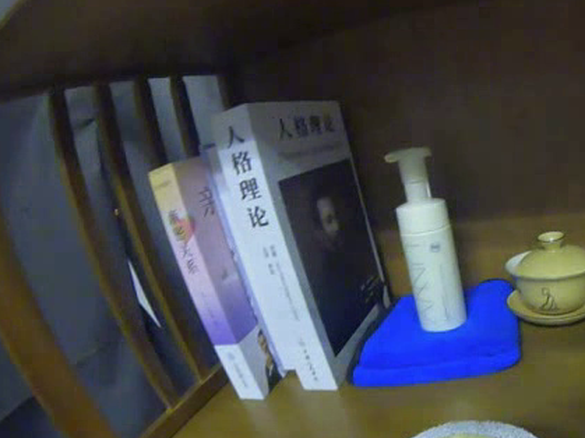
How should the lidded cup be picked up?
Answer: Lift it gently by its saucer and keep it level so the lid doesn't slide off.
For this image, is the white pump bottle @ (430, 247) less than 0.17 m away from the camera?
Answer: no
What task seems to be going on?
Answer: It may be arranging or picking up items on a wooden shelf, though no action is clearly visible.
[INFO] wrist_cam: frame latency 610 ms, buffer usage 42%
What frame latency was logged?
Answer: The logged frame latency was 610 ms.
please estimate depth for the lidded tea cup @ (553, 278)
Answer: 0.318 m
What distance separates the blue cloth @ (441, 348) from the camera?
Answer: 0.324 m
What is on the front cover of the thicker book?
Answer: It has a dark picture with a person's face below the Chinese title.
